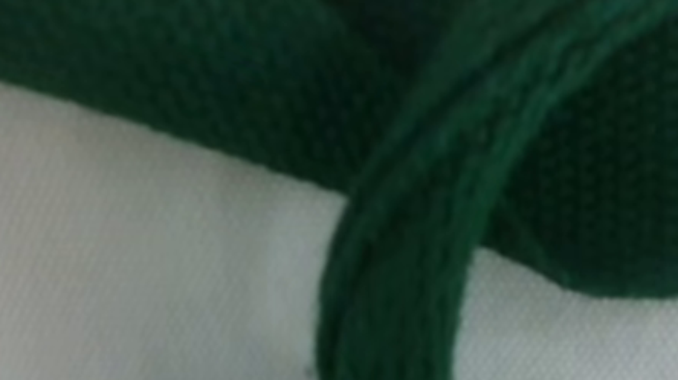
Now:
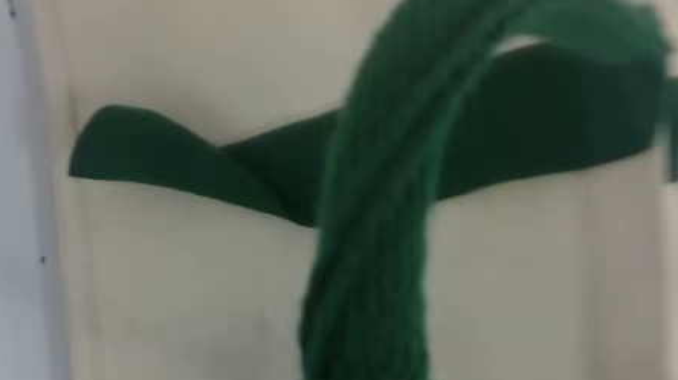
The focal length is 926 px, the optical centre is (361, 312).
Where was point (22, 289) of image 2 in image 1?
out of view
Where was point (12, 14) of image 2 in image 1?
out of view
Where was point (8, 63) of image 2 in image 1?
out of view
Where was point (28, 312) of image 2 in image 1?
out of view
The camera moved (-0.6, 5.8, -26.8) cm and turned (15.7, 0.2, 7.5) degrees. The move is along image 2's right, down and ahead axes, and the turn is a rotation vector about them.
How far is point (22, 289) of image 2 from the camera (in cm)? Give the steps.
In image 1: out of view, so can't triangulate
Depth ~ 39.3 cm
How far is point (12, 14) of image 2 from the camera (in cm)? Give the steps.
In image 1: out of view, so can't triangulate
Depth ~ 39.6 cm
